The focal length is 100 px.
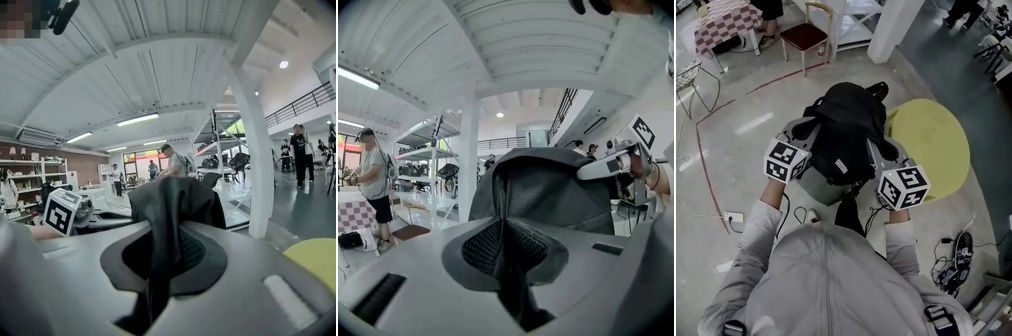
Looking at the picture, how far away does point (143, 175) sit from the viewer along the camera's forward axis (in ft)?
15.079

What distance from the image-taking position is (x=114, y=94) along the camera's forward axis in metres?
1.744

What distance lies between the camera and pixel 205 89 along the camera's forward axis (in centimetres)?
196.2

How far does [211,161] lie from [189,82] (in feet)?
5.971

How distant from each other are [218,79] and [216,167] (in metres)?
1.853

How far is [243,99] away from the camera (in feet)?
3.381

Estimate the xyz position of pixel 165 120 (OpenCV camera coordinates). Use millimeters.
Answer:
(-81, -1665, 3350)

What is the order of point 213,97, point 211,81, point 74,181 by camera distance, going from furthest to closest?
point 74,181
point 213,97
point 211,81

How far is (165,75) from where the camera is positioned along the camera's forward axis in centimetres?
149.8

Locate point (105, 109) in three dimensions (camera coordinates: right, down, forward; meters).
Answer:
(-1.624, -1.523, 2.178)

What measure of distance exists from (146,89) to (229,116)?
174.5 cm

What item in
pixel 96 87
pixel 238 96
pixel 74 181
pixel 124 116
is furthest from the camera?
pixel 74 181

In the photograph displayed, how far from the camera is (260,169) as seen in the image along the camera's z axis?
1002 mm

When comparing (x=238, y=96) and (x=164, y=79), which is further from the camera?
(x=164, y=79)

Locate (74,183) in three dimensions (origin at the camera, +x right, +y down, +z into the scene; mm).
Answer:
(-3708, 638, 3157)

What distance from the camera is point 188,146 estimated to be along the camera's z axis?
4.593 metres

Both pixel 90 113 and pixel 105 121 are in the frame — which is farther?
pixel 105 121

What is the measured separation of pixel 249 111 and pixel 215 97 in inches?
50.72

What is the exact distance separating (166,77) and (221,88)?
43.90 inches

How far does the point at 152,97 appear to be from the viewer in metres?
2.121

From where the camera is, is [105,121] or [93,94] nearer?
[93,94]

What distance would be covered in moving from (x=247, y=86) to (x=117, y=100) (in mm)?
2548

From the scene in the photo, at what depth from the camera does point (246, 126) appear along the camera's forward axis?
1133 mm
